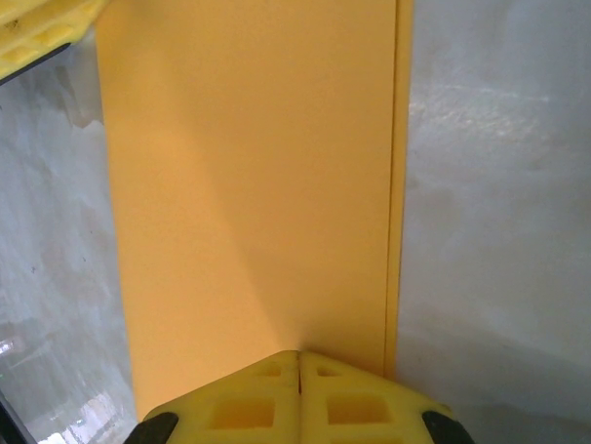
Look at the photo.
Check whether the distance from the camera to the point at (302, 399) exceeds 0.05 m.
Yes

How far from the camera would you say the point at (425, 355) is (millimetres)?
It's about 72 mm away.

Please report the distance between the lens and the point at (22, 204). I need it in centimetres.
Close to 19.3 cm.

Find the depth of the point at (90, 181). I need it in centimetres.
14.1 cm from the camera.

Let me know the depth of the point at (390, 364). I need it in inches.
Maybe 3.0 in.

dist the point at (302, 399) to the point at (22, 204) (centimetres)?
I'd say 19.2 cm.

